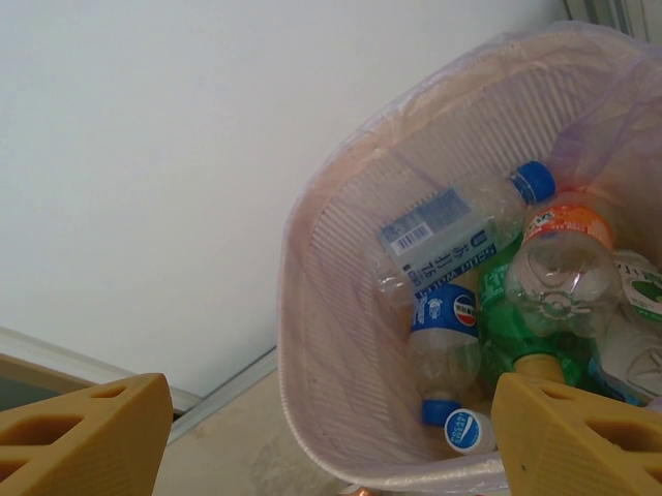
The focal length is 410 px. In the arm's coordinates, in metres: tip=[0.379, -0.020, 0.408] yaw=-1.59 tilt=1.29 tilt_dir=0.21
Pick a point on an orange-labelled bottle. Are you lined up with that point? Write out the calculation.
Orange-labelled bottle: pixel (564, 258)
Where the gripper would land, going straight down: (498, 477)
Error right in the image ≈ 0.048 m
Error up in the image ≈ 0.131 m
Image right, in the arm's axes = (cos(yaw), sin(yaw)) = (cos(-1.59), sin(-1.59)) = (-0.019, -1.000)
Image up, in the arm's axes = (-sin(yaw), cos(yaw)) = (1.000, -0.019)
Move = error right × image right + error up × image up = 0.048 × (-0.019, -1.000) + 0.131 × (1.000, -0.019) = (0.130, -0.050) m
Target = tip + move = (0.379, -0.020) + (0.130, -0.050) = (0.509, -0.070) m
Distance to move = √(0.130² + (-0.050)²) = 0.139 m
Lined up (within 0.02 m)? 0.139 ≥ 0.02, so no
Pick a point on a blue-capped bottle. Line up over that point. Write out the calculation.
Blue-capped bottle: pixel (455, 233)
Where the gripper would land, going straight down: (498, 477)
Error right in the image ≈ -0.014 m
Error up in the image ≈ 0.192 m
Image right, in the arm's axes = (cos(yaw), sin(yaw)) = (cos(-1.59), sin(-1.59)) = (-0.019, -1.000)
Image up, in the arm's axes = (-sin(yaw), cos(yaw)) = (1.000, -0.019)
Move = error right × image right + error up × image up = -0.014 × (-0.019, -1.000) + 0.192 × (1.000, -0.019) = (0.192, 0.010) m
Target = tip + move = (0.379, -0.020) + (0.192, 0.010) = (0.571, -0.010) m
Distance to move = √(0.192² + 0.010²) = 0.192 m
Lined up to begin with (within 0.02 m)? 0.192 ≥ 0.02, so no
